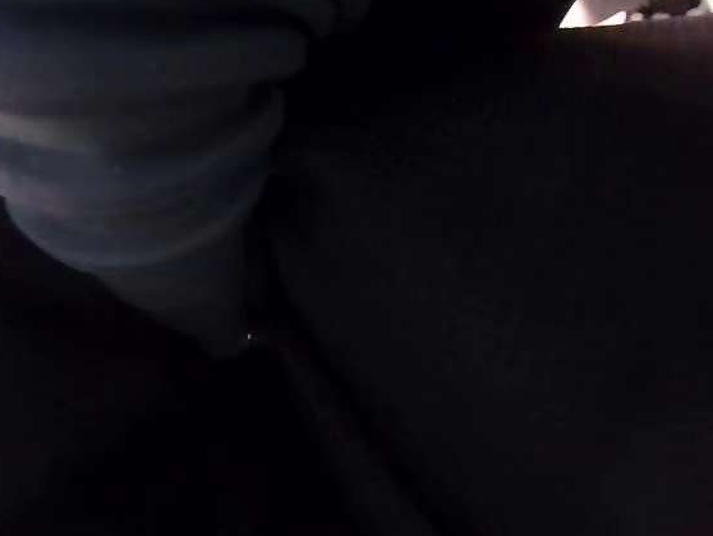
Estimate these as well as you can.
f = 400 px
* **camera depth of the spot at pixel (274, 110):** 6.3 centimeters.
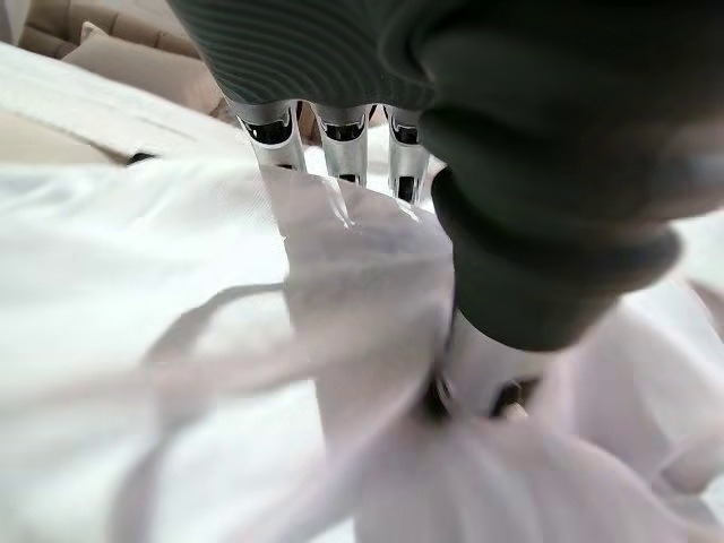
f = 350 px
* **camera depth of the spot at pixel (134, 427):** 8.6 centimeters.
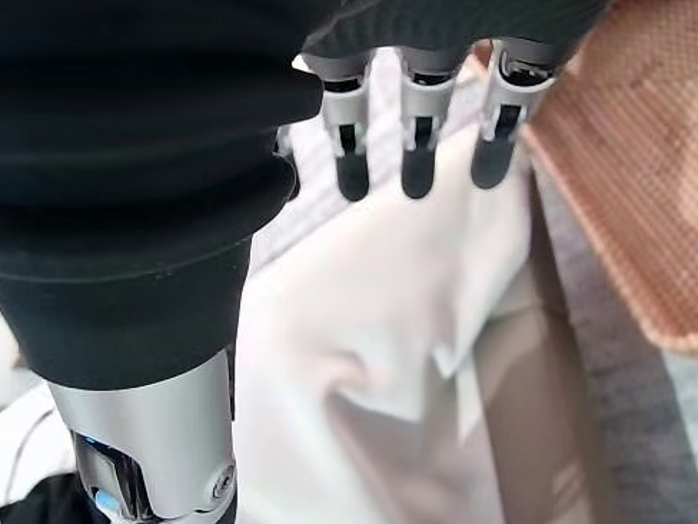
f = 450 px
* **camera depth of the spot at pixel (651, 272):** 37.8 centimeters.
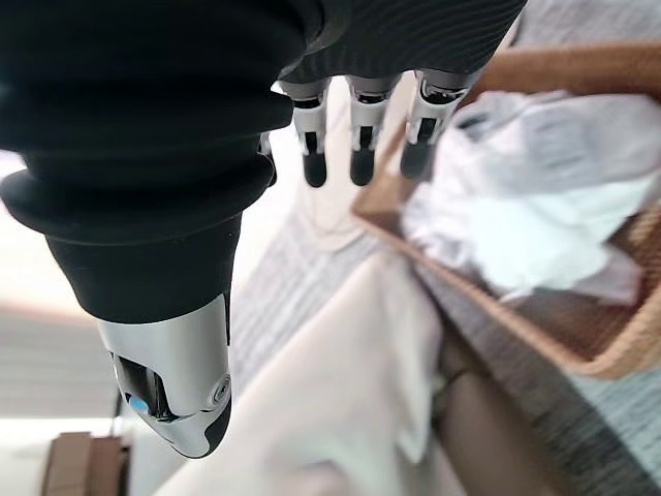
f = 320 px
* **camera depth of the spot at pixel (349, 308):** 40.2 centimeters.
